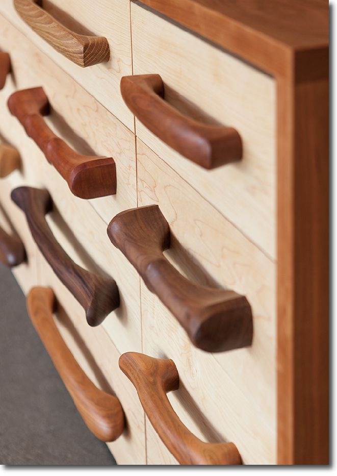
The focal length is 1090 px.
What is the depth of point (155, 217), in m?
0.57
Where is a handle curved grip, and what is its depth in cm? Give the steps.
Pixel: (73, 374)
Opposite edges: (28, 293), (114, 440)
Span in the image = √((114 - 28)² + (440 - 293)²) = 170 px
Actual span ≈ 11.5 cm
Distance = focal length × actual span / span in the image = 1090 × 11.5 / 170 = 73.7 cm
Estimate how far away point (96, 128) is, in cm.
65.0
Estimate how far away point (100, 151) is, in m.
0.65
